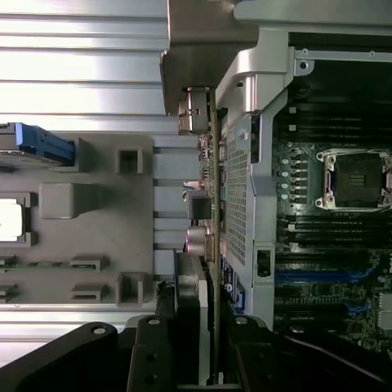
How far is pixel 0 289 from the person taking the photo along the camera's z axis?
360 mm

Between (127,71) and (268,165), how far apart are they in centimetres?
23.5

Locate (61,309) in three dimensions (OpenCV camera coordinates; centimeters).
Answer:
(-16.8, 14.2, 39.1)

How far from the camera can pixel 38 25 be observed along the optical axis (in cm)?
38.0

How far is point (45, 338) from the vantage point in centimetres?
39.0

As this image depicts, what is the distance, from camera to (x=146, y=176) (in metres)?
0.39

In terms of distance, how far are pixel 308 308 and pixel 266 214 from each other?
218 millimetres

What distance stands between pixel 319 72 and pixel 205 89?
18.2 centimetres

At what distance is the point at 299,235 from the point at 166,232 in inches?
6.30

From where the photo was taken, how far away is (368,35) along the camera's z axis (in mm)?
237

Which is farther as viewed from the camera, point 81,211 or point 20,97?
point 20,97

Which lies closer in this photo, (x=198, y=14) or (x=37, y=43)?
(x=198, y=14)

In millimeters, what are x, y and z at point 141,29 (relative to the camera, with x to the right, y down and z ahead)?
(-67, -203, 389)

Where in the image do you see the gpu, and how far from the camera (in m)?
(202, 245), 0.137 m

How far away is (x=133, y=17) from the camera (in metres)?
0.39

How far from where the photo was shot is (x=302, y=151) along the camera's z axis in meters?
0.39

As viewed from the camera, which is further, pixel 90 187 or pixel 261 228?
pixel 90 187

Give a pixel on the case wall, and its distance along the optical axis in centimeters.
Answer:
(236, 187), 30.0 centimeters

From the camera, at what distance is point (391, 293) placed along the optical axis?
399 mm
